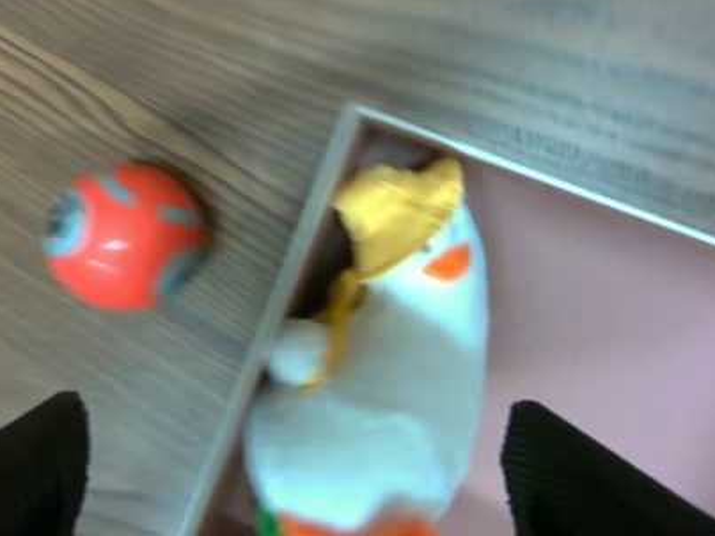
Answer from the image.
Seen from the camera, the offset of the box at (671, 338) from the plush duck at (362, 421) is 12.6 centimeters right, 1.6 centimeters up and 4.6 centimeters forward.
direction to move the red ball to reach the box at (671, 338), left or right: right
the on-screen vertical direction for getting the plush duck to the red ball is up
